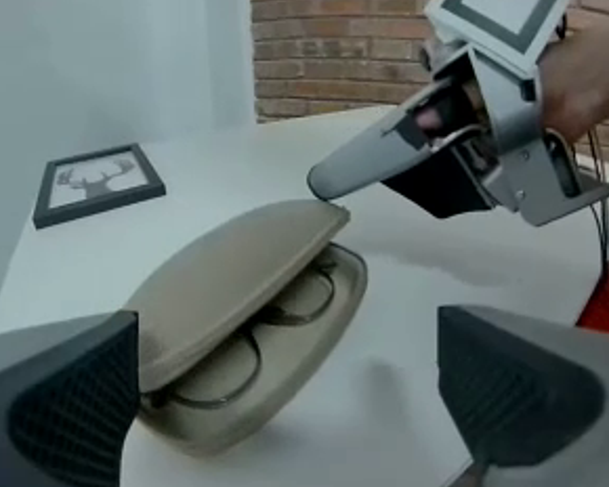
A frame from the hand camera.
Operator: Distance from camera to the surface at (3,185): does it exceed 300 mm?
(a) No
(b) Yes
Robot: (b)
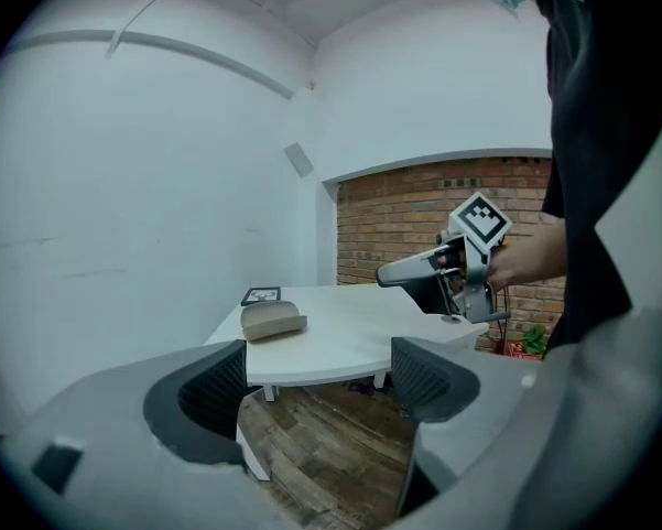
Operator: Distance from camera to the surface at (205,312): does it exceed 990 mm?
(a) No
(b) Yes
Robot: (a)
